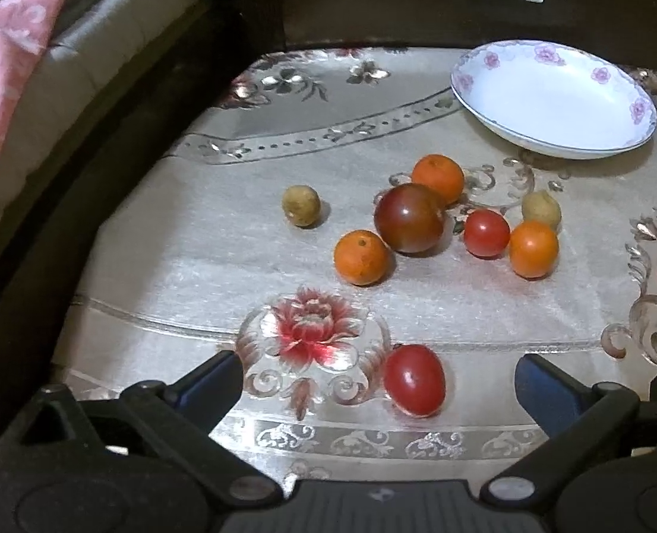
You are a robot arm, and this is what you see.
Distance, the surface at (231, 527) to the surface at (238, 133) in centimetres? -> 34.4 centimeters or so.
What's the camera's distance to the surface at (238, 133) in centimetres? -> The depth is 35.8 centimeters.
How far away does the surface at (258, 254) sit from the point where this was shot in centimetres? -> Approximately 27.7 centimeters.
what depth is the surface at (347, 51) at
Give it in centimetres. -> The camera is 42.2 centimeters from the surface at (347, 51).
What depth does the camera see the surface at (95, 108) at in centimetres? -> I'd say 27.2 centimeters.
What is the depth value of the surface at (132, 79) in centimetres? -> Roughly 31.0 centimeters from the viewpoint.
